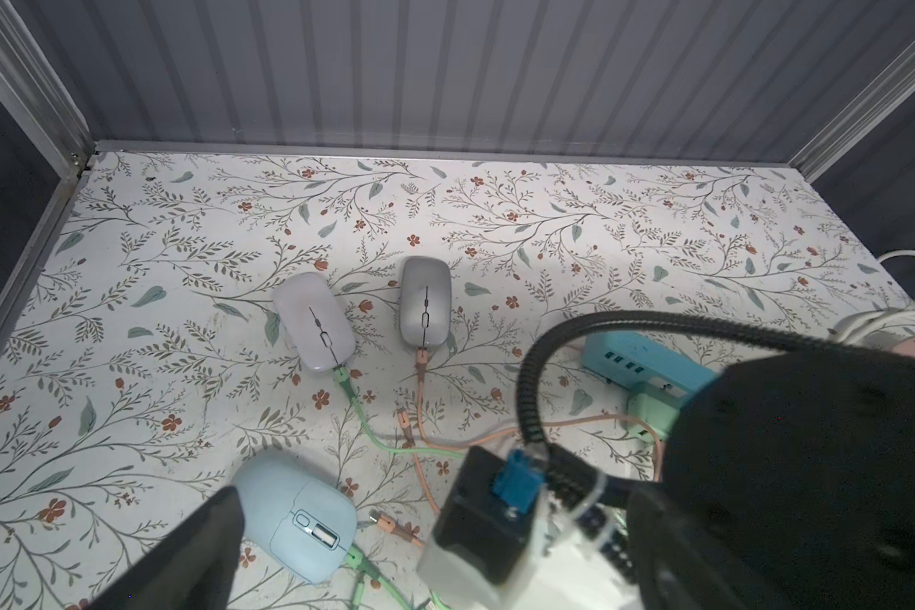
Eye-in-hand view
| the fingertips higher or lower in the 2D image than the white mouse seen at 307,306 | lower |
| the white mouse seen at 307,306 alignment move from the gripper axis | left 12.6 centimeters and down 11.0 centimeters |
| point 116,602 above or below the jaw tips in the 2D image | below |
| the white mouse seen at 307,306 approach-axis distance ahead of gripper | 27.9 centimeters |
